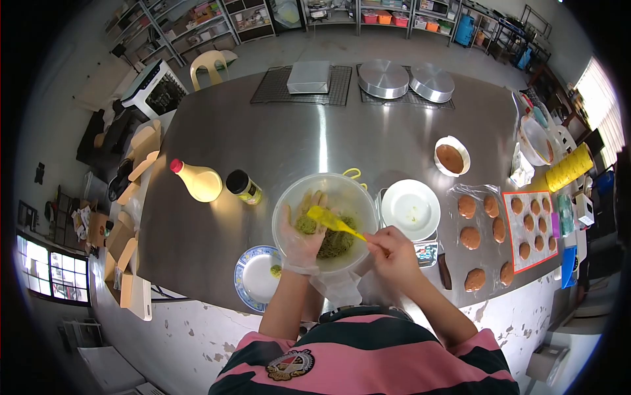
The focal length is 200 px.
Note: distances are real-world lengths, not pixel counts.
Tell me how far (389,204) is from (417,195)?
8.5 centimetres

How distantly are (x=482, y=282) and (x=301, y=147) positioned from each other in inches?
72.71

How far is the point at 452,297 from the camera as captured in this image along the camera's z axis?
0.441m

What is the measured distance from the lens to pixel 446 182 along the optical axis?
573mm

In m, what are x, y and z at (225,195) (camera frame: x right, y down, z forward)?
(-0.345, -0.011, 0.663)

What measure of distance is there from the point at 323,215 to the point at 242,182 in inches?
11.14

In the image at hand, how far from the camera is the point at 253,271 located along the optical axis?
51.4 centimetres

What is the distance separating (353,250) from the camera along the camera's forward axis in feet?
1.676

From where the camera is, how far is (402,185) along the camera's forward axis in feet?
1.655

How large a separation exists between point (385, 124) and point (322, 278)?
68.0 cm

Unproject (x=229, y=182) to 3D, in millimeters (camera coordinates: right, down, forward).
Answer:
(-249, -41, 505)

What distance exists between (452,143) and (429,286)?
0.496 metres

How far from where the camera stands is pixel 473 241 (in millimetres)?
481

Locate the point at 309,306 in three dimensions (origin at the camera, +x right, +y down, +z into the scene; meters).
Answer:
(-0.040, 0.351, 0.586)

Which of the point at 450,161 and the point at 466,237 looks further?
the point at 450,161

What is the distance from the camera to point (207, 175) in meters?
0.541

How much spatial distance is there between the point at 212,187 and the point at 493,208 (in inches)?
37.24

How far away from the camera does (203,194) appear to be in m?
0.564

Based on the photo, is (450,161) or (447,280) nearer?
(447,280)

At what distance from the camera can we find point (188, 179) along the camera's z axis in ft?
1.613
